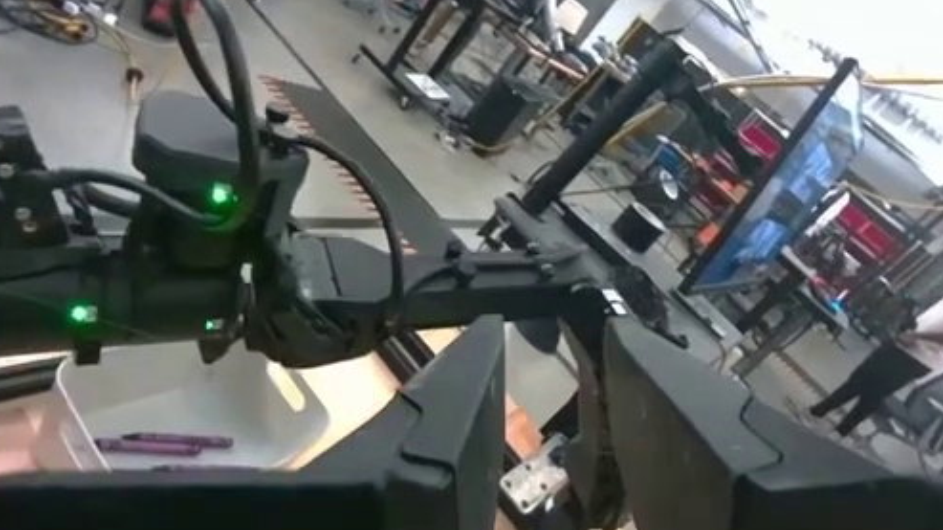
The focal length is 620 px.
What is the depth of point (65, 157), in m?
1.99
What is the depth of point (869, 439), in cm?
435.0
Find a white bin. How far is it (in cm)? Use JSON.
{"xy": [148, 391], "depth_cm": 55.1}
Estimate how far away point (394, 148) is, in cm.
378.0
